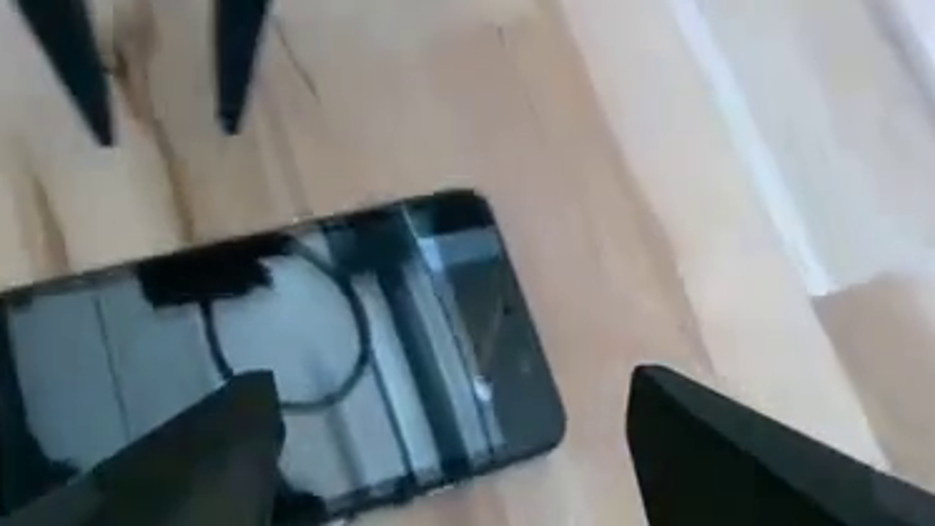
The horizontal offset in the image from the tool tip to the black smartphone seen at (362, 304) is 0.019 meters to the left.
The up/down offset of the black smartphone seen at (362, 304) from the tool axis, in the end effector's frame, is 0.025 meters down.
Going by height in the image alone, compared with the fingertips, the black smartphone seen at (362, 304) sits higher.
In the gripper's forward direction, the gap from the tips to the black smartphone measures 0.092 meters.
